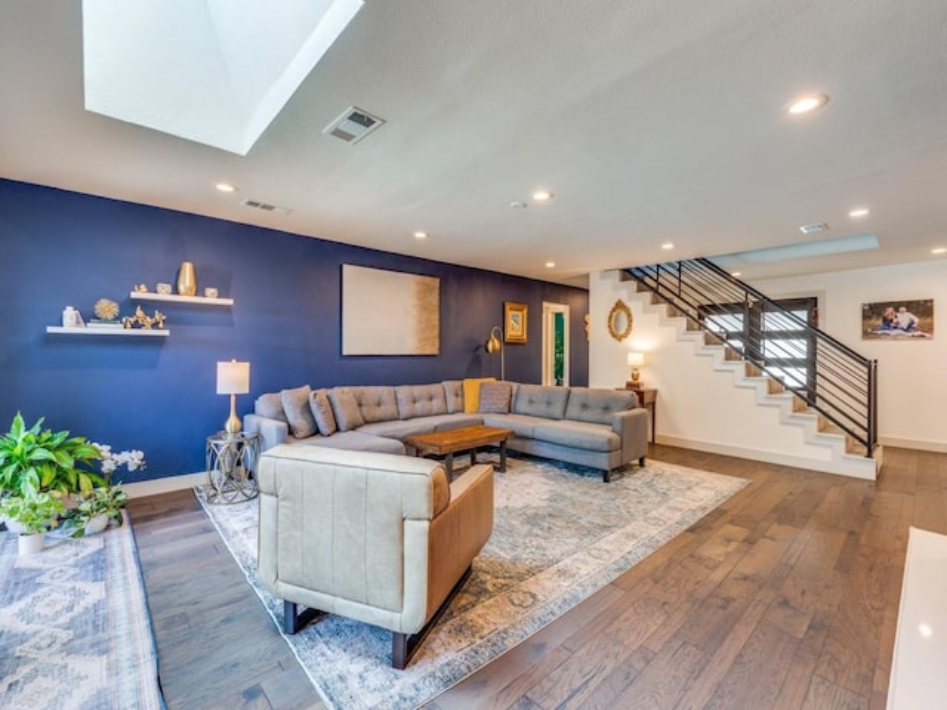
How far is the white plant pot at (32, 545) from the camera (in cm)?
270.3
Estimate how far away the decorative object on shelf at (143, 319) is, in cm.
379.5
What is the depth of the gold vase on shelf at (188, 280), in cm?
394.7
